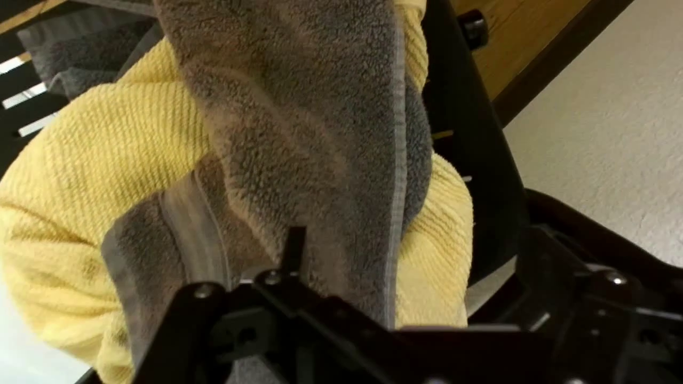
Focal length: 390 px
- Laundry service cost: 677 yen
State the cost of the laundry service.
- 677 yen
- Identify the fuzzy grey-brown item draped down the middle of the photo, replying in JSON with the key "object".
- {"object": "towel"}
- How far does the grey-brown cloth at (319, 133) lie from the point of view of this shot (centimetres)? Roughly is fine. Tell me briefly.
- About 26 centimeters.
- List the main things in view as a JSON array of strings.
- ["yellow cloth", "grey-brown towel", "black slatted surface", "black gripper", "brown wooden surface", "pale wall or floor"]
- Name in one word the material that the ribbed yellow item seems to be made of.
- Fabric
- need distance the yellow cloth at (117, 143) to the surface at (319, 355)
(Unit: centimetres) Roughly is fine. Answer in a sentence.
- The distance is about 29 centimeters.
